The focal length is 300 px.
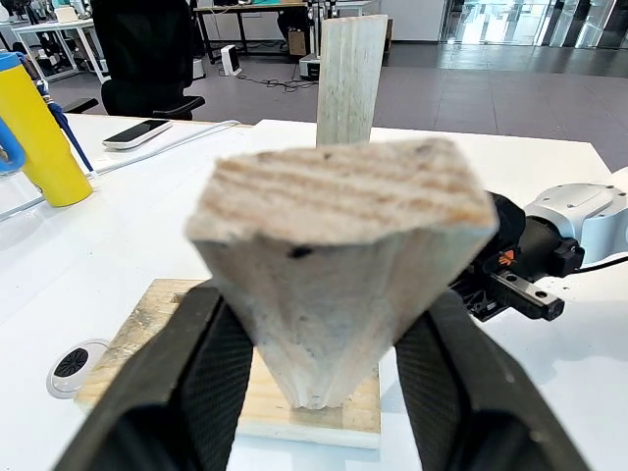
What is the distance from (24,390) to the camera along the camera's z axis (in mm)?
262

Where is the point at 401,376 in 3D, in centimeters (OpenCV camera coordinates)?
(2.3, 3.4, 8.3)

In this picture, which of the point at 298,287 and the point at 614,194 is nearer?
the point at 298,287

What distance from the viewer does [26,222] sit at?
0.46 m

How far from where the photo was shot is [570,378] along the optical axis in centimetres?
25.1

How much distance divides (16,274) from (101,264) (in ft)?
0.36

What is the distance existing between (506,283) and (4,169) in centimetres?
60.1

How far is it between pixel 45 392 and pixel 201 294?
0.30 meters

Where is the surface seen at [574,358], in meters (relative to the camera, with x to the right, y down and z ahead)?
(0.226, 0.091, 0.263)

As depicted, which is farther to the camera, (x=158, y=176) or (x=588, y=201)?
(x=158, y=176)

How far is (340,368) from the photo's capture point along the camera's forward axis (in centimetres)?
9.4

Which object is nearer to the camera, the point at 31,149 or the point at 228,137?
the point at 31,149

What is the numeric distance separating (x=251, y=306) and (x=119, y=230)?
460 millimetres

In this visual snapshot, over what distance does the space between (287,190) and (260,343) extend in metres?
0.05

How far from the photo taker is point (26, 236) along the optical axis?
1.421 ft

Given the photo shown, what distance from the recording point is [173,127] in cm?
73.0

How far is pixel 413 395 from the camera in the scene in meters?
0.07

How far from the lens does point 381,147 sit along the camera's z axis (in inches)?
2.46

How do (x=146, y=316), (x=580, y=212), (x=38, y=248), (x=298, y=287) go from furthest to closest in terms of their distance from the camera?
(x=38, y=248), (x=146, y=316), (x=580, y=212), (x=298, y=287)

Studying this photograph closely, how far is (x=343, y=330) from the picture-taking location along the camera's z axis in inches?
2.76

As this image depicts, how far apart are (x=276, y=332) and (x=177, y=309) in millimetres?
24

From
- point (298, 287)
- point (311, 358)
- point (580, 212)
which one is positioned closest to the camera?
point (298, 287)

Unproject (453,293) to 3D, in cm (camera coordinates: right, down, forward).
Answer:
(3.2, 0.9, 7.1)
